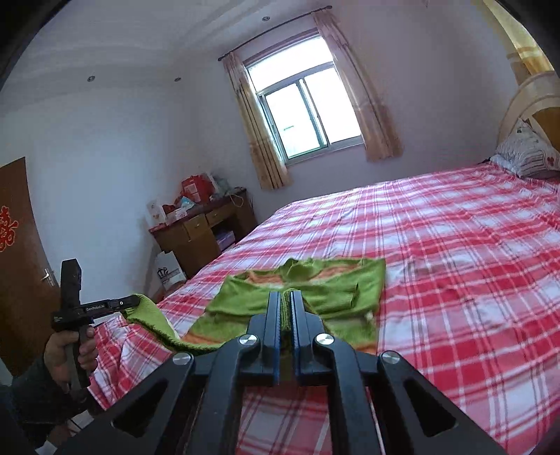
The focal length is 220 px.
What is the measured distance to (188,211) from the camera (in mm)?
1830

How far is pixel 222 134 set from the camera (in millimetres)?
2367

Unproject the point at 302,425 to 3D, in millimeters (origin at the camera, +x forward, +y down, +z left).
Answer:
(176, 209, -24)

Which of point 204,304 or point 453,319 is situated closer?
point 453,319

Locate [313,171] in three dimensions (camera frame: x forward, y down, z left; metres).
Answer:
(2.122, -0.720, -0.339)

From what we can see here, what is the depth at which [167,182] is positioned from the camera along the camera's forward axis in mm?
2123

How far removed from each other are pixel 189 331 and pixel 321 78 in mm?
2388

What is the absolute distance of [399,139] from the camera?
1.589 metres

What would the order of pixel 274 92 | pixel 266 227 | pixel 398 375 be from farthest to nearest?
pixel 274 92 > pixel 266 227 > pixel 398 375

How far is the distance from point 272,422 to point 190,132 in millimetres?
3059

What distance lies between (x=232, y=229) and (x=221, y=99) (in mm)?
1637

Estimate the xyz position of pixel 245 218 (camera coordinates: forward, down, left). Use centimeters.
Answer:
(243.2, -25.9, 40.4)

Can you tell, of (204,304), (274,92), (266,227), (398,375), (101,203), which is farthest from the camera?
(274,92)

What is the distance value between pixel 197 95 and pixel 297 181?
1.868 metres

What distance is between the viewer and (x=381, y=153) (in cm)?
166.6

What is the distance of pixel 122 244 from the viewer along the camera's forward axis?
1.624 meters

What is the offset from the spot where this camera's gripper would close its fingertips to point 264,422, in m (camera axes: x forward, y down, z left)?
(0.061, 0.183, 0.021)

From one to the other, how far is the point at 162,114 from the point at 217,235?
1726 millimetres

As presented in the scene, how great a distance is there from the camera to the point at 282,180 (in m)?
2.218

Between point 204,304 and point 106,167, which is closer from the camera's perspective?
point 204,304

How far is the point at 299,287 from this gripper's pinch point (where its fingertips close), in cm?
33.3

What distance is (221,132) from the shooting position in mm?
2363

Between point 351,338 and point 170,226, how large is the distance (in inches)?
73.03

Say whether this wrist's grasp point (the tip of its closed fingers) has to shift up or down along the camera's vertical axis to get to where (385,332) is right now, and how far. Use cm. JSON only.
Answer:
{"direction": "down", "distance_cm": 9.5}

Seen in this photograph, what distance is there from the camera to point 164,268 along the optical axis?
6.191 feet

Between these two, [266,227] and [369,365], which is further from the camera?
[266,227]

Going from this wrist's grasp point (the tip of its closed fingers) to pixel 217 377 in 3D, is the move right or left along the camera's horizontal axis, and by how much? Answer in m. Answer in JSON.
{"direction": "left", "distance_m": 0.022}
